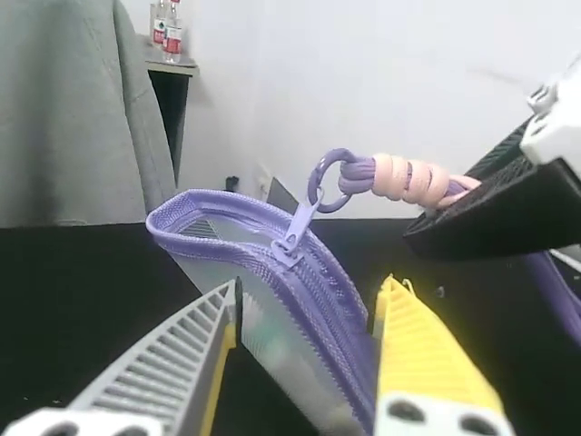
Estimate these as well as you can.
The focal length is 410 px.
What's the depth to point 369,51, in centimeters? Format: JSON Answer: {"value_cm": 104.0}
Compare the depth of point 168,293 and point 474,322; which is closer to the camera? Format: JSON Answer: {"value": "point 168,293"}
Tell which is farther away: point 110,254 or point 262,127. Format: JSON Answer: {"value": "point 262,127"}
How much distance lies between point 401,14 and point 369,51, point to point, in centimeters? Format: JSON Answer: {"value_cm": 12.3}
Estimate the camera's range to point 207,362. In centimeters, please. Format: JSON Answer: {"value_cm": 9.7}
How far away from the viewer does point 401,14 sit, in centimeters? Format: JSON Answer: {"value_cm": 93.7}
